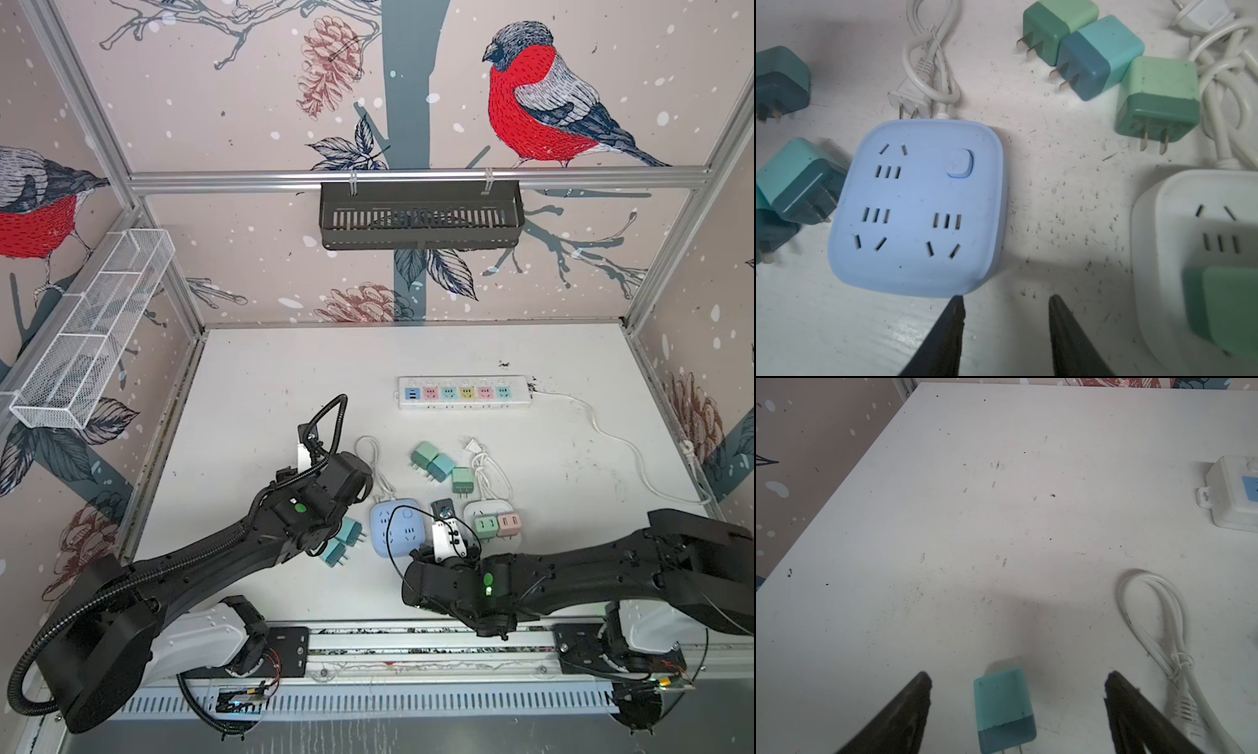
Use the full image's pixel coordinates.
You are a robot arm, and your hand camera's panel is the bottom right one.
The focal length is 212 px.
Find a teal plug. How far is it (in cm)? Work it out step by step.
Location: (1003, 710)
Endpoints: (976, 715), (1031, 706)
Size in the image = sqrt((1031 - 976)^2 + (715 - 706)^2) = 56 px
Actual size: about 4.1 cm
Depth = focal length * actual size / size in the image = 212 * 4.1 / 56 = 15.5 cm
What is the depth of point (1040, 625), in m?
0.205
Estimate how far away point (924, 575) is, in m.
0.242
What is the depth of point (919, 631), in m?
0.213
